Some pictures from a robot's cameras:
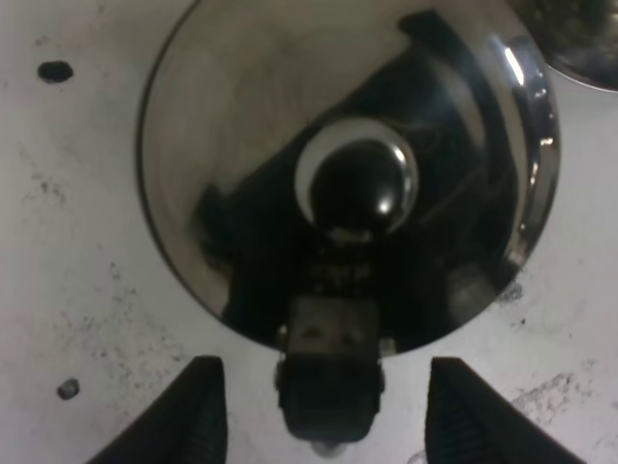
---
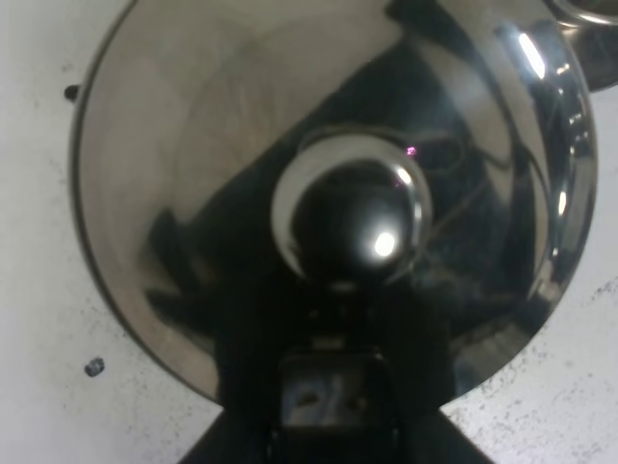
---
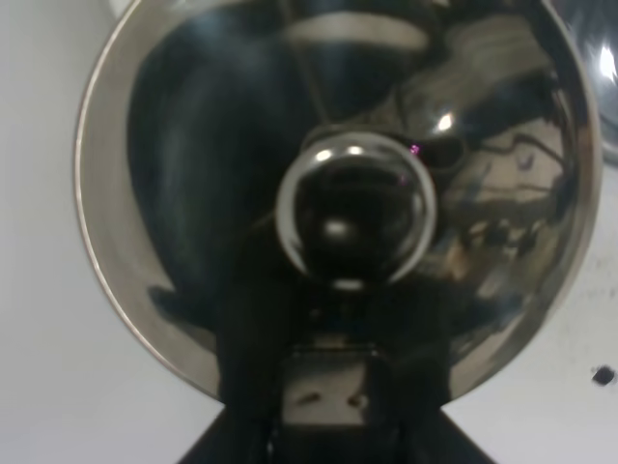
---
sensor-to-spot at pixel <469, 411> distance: 0.329 m
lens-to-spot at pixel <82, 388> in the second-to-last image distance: 0.226 m
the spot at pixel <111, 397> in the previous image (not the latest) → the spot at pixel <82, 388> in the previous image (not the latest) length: 0.012 m
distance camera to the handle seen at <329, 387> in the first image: 0.098 m
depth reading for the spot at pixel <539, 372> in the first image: 0.187 m
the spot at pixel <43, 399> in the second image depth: 0.227 m
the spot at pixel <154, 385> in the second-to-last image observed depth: 0.225 m
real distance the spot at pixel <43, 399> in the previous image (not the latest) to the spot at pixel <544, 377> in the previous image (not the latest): 0.189 m
